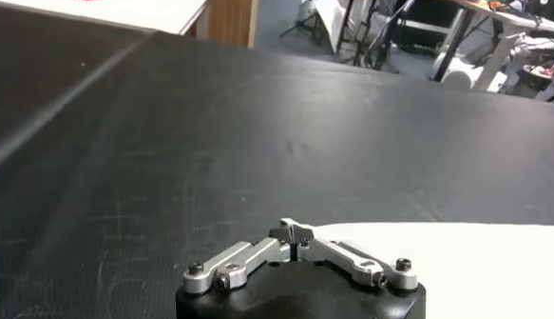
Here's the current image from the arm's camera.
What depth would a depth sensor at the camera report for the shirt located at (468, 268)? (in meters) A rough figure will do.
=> About 0.23 metres
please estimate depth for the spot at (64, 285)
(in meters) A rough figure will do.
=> About 0.18 metres
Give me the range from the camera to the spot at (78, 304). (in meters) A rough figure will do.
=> About 0.17 metres
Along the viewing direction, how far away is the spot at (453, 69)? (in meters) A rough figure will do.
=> About 2.53 metres
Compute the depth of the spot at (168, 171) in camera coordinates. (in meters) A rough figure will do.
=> About 0.26 metres
